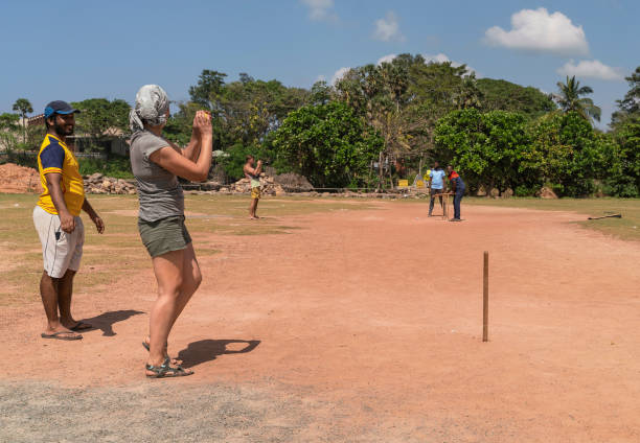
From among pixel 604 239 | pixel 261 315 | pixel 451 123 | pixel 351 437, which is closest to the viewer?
pixel 351 437

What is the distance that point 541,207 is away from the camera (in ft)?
99.5

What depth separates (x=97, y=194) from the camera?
132 feet

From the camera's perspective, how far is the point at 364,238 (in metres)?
15.0

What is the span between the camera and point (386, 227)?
60.2 feet

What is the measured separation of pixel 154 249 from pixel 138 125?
950mm

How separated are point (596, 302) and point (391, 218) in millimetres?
14318

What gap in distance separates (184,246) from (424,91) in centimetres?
6019

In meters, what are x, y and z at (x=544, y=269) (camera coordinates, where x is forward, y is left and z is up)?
(10.41, -3.87, -0.82)

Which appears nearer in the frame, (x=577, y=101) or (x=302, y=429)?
(x=302, y=429)

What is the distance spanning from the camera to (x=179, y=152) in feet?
15.6

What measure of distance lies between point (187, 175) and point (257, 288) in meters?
4.31

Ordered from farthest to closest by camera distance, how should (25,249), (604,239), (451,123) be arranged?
(451,123) > (604,239) > (25,249)

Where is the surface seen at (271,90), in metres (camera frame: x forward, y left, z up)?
(65.00, 5.24, 14.13)

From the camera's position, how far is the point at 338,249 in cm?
1289

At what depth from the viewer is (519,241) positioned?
46.9 feet

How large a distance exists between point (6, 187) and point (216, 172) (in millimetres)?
17748

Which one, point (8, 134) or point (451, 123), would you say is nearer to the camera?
point (451, 123)

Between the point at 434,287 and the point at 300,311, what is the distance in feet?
8.12

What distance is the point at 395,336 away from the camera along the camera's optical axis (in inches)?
236

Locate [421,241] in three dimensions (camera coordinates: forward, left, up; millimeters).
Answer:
(14336, -2421, -484)

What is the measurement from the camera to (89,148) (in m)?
60.8

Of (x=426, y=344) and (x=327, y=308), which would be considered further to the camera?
(x=327, y=308)
